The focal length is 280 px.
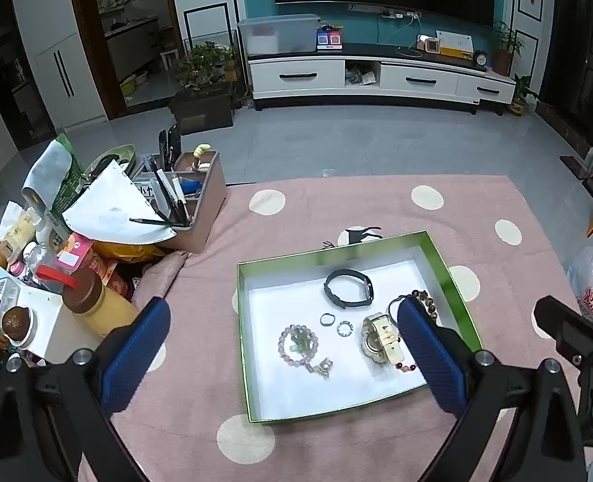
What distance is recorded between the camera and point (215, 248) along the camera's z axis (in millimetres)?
472

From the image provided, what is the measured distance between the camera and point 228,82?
157.0 cm

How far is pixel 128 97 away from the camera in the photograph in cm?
226.5

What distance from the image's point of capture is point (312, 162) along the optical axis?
1339mm

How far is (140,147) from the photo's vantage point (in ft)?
5.191

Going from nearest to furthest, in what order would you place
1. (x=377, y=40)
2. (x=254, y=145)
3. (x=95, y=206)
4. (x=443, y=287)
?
(x=443, y=287) < (x=95, y=206) < (x=254, y=145) < (x=377, y=40)

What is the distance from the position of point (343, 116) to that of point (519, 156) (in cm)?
124.7

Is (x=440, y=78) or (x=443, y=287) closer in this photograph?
(x=443, y=287)

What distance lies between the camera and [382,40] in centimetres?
157.4

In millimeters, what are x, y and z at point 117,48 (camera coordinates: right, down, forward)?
(-1836, -1946, 1925)

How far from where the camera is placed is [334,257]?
383 mm

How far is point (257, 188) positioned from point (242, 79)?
1490 millimetres

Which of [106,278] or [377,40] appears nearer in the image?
[106,278]

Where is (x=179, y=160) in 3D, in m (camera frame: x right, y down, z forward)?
(-0.224, -0.151, 0.488)

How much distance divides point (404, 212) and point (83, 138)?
102.98 inches

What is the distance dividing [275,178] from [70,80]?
7.347 feet

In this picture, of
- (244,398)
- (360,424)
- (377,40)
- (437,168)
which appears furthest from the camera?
(377,40)

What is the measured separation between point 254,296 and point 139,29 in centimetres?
358.6

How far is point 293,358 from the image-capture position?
347 mm

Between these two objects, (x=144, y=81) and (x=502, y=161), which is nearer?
(x=502, y=161)

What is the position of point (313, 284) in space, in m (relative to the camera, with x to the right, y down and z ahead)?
(0.025, 0.065, 0.418)

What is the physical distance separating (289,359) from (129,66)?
10.983 feet

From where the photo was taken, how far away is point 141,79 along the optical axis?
8.233 feet
